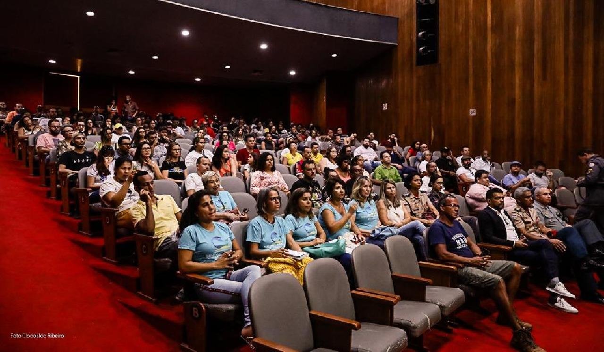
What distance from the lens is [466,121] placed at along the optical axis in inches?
276

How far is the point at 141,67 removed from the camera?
950 cm

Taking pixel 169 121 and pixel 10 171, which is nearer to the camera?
pixel 10 171

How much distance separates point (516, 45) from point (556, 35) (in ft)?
1.75

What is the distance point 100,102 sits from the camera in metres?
11.1

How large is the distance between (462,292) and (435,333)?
0.30 m

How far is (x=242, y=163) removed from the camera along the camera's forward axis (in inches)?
183

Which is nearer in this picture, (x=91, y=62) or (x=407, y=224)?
(x=407, y=224)

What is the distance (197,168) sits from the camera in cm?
364

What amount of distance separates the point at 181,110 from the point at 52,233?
9631mm

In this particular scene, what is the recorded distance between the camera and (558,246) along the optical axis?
9.83ft

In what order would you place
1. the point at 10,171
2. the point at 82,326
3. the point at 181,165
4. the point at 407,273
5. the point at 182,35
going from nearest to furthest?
the point at 82,326, the point at 407,273, the point at 181,165, the point at 10,171, the point at 182,35

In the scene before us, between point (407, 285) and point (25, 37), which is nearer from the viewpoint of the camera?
point (407, 285)

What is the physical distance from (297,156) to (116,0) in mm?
3118

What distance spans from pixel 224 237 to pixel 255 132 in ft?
19.4

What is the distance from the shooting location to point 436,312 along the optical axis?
6.76 feet

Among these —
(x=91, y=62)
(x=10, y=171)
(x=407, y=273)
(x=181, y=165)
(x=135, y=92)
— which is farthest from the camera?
(x=135, y=92)

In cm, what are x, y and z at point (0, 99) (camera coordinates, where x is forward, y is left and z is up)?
(956, 717, 181)

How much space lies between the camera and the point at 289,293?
1.66 metres

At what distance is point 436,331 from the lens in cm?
244

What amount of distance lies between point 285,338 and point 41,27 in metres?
7.00

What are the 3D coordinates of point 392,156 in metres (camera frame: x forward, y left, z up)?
(6.07, -1.36, 0.29)

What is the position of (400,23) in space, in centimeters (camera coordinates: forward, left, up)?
(771, -189, 293)
